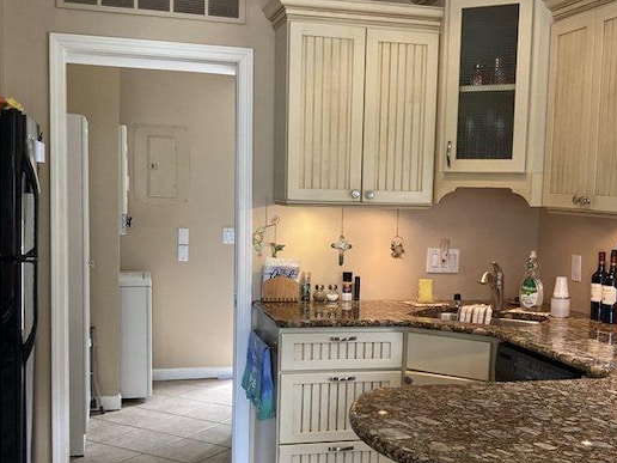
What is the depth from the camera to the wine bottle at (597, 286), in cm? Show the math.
Edges: (600, 251), (594, 321)
Actual size across the view ≈ 30.6 cm
Apparent size = √((600 - 594)² + (321 - 251)²) = 70 px
Focal length ≈ 780 px
Distance = focal length × actual size / apparent size = 780 × 30.6 / 70 = 341.0 cm
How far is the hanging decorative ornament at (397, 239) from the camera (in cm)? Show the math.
Edges: (396, 209), (403, 258)
Actual size across the view ≈ 24.8 cm
Apparent size = √((403 - 396)² + (258 - 209)²) = 49 px
Distance = focal length × actual size / apparent size = 780 × 24.8 / 49 = 394.8 cm
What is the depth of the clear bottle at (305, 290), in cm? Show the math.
Edges: (306, 272), (305, 303)
Actual size across the view ≈ 15.0 cm
Apparent size = √((306 - 305)² + (303 - 272)²) = 31 px
Distance = focal length × actual size / apparent size = 780 × 15.0 / 31 = 377.4 cm
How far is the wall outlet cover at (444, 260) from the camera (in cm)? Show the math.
Edges: (426, 260), (459, 260)
Actual size across the view ≈ 17.3 cm
Apparent size = 459 - 426 = 33 px
Distance = focal length × actual size / apparent size = 780 × 17.3 / 33 = 408.9 cm
